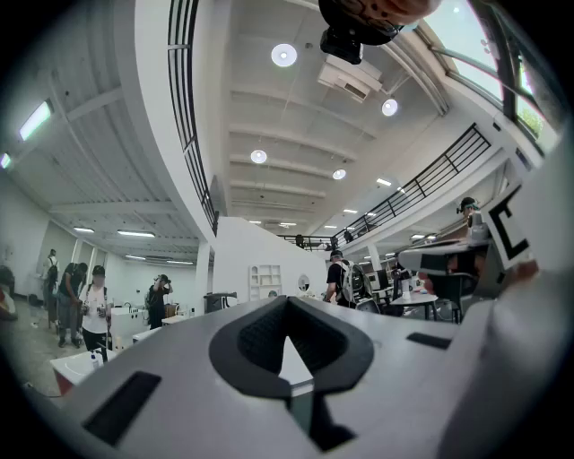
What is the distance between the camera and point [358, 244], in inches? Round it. 239 in
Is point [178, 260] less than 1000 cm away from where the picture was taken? Yes
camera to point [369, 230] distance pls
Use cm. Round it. 554 cm
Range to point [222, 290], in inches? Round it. 150 in
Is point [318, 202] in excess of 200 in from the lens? Yes
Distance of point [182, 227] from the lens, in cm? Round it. 303 cm
